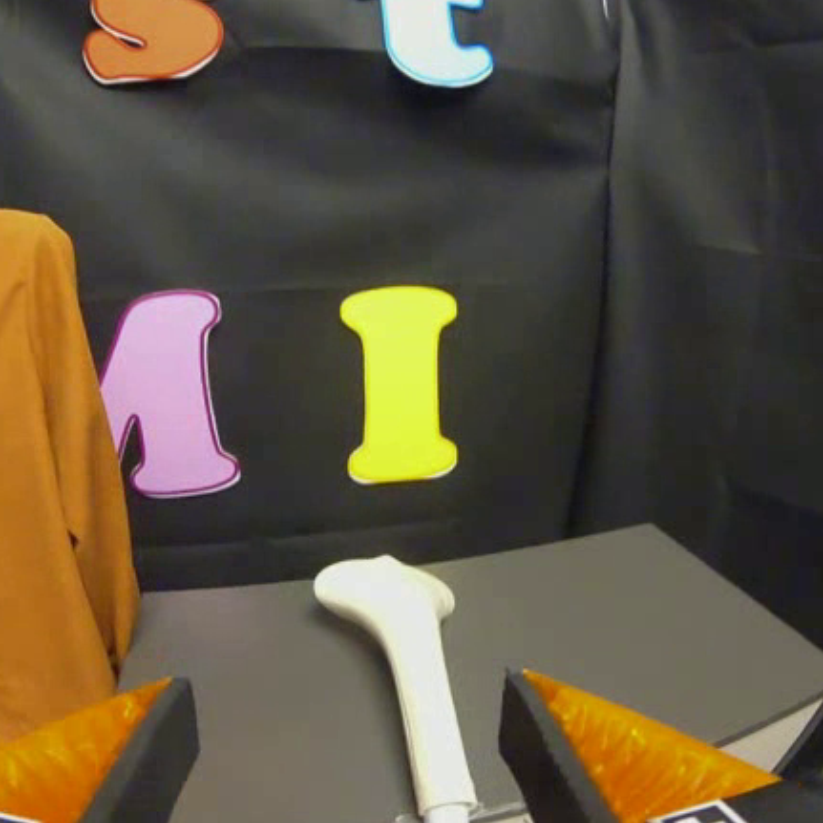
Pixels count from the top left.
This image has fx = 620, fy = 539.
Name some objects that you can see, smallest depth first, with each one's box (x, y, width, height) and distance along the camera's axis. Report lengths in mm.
pink letter: [101, 290, 140, 208]; 785 mm
yellow letter: [340, 286, 118, 199]; 845 mm

